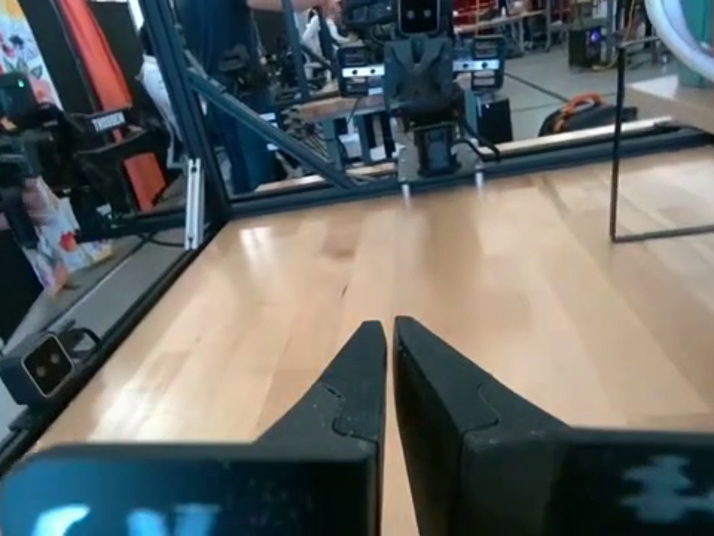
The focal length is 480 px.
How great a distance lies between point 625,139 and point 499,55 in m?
0.296

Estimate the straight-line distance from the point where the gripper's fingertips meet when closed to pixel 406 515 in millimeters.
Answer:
186

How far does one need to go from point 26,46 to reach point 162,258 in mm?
3177

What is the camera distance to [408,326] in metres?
0.104

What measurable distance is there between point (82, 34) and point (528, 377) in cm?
407.6

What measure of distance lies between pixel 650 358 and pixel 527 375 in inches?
3.21

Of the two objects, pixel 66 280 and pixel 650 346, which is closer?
pixel 650 346

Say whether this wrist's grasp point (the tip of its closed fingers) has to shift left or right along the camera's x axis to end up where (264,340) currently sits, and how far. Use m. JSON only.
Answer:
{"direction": "left", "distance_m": 0.091}

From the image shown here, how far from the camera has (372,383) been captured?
0.077 meters

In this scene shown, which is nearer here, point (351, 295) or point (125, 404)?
point (125, 404)

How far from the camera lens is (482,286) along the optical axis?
455 mm

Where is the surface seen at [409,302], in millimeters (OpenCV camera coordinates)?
(48, 32, 451)

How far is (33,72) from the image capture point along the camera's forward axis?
9.646 ft

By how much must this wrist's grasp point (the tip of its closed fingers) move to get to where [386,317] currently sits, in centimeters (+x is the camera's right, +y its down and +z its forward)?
(2.0, 2.6, 32.8)

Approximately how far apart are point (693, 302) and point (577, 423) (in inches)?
6.40

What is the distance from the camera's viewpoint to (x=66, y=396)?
1.353 feet

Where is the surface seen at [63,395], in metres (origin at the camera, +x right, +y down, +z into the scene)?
(-0.257, 0.111, 0.409)

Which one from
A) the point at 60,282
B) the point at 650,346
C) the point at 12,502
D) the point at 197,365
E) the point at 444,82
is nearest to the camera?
the point at 12,502

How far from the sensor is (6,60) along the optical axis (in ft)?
9.014

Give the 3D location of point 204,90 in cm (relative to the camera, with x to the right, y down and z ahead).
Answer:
(-22.4, -26.1, 69.9)

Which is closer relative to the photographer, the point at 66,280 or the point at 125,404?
the point at 125,404

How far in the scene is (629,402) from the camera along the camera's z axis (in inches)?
11.82

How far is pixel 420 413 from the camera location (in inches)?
3.01

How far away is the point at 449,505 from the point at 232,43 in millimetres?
2336

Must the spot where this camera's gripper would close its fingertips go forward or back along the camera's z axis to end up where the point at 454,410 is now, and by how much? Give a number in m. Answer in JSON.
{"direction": "back", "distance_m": 0.042}

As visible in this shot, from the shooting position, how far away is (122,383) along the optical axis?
0.419m

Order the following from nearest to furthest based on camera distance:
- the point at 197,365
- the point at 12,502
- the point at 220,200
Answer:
1. the point at 12,502
2. the point at 197,365
3. the point at 220,200
